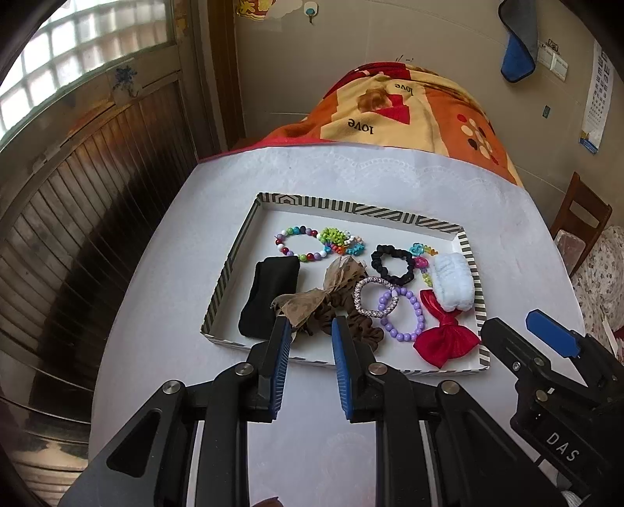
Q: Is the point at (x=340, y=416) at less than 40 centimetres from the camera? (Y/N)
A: Y.
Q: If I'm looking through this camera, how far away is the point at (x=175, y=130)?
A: 44.5 centimetres.
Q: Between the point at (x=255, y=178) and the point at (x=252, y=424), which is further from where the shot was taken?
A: The point at (x=255, y=178).
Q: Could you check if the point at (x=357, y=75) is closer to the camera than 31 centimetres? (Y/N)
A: N.
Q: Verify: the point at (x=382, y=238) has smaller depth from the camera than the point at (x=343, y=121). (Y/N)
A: Y.
